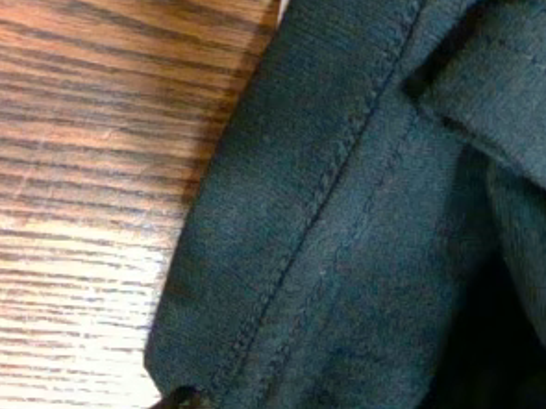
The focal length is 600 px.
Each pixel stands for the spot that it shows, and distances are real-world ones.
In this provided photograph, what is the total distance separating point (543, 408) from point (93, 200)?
85 mm

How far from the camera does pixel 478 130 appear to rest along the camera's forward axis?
0.090 metres

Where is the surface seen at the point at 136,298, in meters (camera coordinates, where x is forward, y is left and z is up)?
(0.124, 0.026, -0.018)

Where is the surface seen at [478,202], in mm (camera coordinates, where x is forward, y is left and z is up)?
(101, -36, 0)

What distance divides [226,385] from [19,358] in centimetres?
4.6

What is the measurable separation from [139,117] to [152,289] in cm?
3.5

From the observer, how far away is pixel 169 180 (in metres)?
0.113

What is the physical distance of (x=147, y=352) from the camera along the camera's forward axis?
125mm

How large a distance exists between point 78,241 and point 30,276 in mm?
12

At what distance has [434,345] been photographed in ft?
0.350

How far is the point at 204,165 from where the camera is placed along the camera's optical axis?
11.2 centimetres

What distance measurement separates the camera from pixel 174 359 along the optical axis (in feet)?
0.387

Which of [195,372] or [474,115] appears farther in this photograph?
[195,372]

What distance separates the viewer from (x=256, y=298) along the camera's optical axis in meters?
0.107

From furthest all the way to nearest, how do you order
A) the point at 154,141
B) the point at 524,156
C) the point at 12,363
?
the point at 12,363 > the point at 154,141 > the point at 524,156

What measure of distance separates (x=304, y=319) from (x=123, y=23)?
0.058 meters

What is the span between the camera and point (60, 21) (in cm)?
10.2

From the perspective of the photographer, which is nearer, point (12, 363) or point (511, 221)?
point (511, 221)

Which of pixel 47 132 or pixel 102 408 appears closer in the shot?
pixel 47 132

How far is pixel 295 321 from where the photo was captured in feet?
0.350

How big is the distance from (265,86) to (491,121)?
37 millimetres

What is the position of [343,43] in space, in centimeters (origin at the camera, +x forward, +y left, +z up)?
(9.4, -1.1, 2.5)

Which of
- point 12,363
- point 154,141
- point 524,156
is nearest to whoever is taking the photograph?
point 524,156
